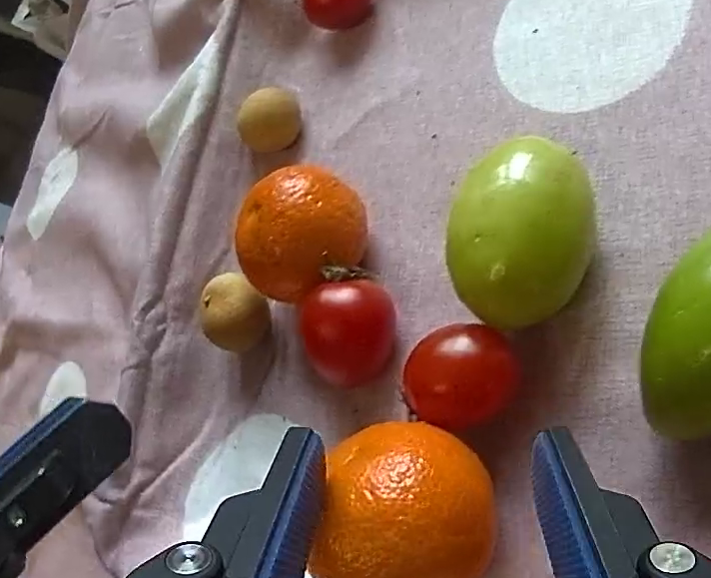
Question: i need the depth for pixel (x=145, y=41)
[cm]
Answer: 38.3 centimetres

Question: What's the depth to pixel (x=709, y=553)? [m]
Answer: 0.106 metres

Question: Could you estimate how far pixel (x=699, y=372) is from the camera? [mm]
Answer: 97 millimetres

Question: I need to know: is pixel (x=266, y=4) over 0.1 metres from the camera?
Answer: yes

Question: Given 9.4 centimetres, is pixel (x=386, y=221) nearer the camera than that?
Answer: no

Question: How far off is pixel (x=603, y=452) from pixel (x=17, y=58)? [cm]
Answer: 144.5 centimetres

